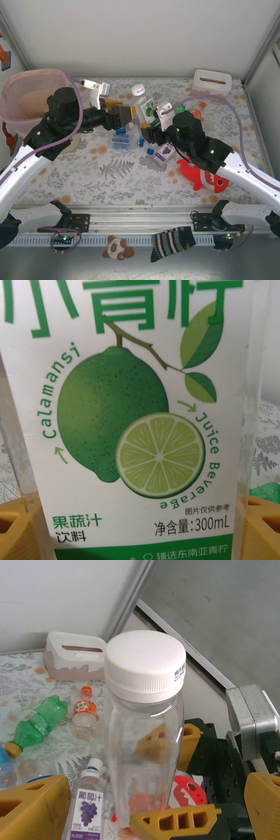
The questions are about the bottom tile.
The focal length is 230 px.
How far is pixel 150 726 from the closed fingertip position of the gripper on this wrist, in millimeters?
34

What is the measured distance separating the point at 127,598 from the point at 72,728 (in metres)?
0.539

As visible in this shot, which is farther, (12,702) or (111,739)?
(12,702)

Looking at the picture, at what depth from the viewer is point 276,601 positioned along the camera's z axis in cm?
62.3

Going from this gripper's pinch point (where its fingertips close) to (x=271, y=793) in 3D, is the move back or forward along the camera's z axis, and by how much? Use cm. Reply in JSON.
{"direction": "back", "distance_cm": 2.1}

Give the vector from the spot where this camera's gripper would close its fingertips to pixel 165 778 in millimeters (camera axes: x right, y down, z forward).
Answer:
(9, 15, 51)

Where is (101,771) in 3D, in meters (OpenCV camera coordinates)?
(-0.083, 0.158, 0.509)

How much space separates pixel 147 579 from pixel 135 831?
2.717ft

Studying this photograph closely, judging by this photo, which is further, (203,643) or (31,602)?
(203,643)

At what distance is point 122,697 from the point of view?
109 millimetres

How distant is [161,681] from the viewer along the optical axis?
0.100 metres

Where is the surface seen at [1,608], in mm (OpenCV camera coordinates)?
(-354, -234, 602)

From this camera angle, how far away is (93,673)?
2.340ft

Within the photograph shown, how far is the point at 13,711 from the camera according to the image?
1.773 feet

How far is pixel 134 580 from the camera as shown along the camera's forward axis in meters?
0.823

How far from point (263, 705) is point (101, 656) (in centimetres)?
61.6

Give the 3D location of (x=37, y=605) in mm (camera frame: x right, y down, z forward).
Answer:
(-290, -268, 665)

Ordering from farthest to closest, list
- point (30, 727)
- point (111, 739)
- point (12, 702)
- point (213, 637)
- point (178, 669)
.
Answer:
point (213, 637) → point (12, 702) → point (30, 727) → point (111, 739) → point (178, 669)

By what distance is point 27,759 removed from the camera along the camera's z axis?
1.585ft

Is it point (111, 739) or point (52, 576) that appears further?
point (52, 576)

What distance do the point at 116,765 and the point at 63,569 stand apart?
26.14 inches

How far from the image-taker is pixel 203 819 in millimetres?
155

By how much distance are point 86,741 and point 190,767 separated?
1.284 feet

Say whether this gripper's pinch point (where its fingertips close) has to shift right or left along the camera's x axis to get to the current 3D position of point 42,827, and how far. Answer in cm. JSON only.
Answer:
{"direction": "left", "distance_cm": 3.9}

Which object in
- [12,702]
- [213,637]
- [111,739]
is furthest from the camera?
[213,637]

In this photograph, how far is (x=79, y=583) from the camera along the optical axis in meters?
0.704

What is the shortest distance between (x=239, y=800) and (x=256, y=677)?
62.9cm
